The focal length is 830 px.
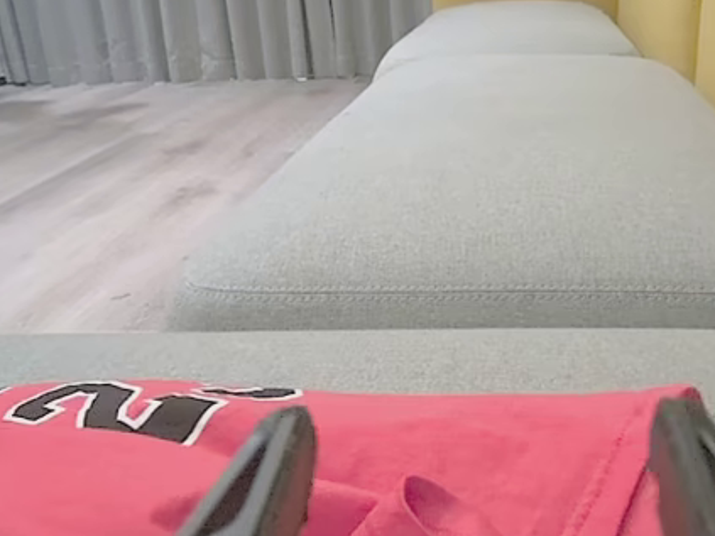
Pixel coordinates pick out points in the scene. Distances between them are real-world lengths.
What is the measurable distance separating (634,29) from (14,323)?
5.133 feet

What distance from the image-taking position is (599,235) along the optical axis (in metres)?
0.615

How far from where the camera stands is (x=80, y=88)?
3.738 meters

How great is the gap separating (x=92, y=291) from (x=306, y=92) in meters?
1.959

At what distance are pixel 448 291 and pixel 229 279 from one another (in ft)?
0.547

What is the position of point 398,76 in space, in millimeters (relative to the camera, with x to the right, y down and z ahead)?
(70, -304, 1383)

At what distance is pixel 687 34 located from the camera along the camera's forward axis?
1524mm

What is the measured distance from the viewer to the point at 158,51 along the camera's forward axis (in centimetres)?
379.7

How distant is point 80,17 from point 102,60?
18.2 cm

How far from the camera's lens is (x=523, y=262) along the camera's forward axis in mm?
602

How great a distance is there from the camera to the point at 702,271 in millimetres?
571

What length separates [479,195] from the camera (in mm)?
695

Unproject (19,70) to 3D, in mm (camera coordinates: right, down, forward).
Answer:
(-1441, -841, 3936)

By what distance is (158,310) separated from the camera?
1.462m

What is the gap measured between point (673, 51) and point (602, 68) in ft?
1.180

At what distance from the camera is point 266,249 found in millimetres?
666

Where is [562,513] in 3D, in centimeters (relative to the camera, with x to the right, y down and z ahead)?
(6.2, 7.4, 24.1)
